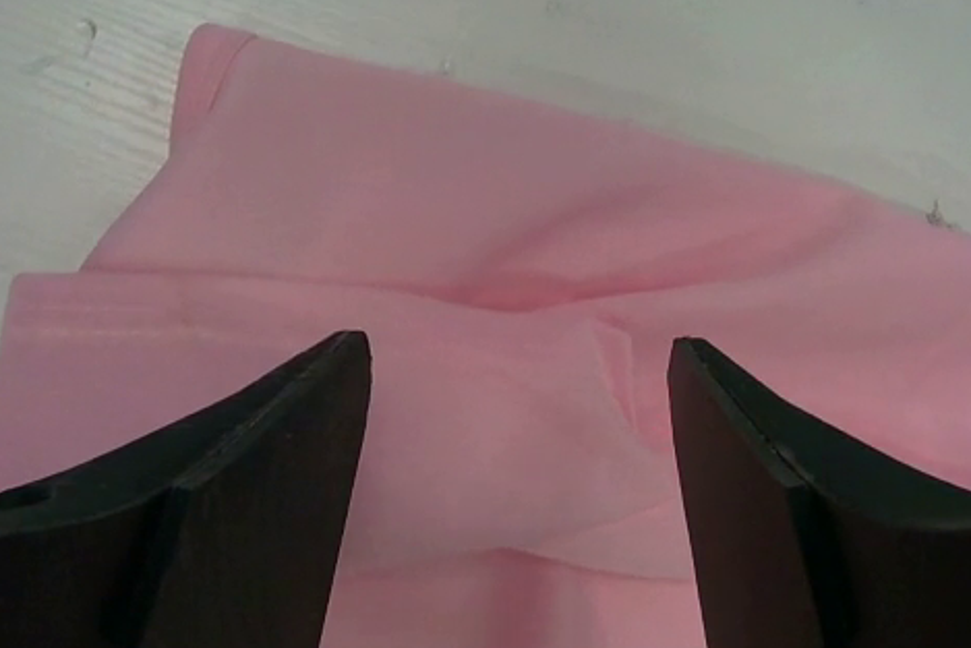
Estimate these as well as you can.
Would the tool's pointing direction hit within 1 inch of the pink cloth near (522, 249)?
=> no
